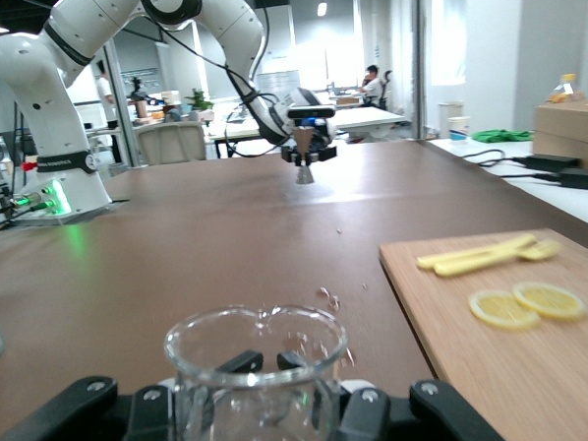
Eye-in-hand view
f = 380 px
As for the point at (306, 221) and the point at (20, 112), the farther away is the point at (20, 112).
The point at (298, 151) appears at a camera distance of 89.2 cm.
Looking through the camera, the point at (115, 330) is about 42.5 cm away.
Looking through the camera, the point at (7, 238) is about 81.0 cm away.
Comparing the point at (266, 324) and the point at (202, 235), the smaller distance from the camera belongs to the point at (266, 324).
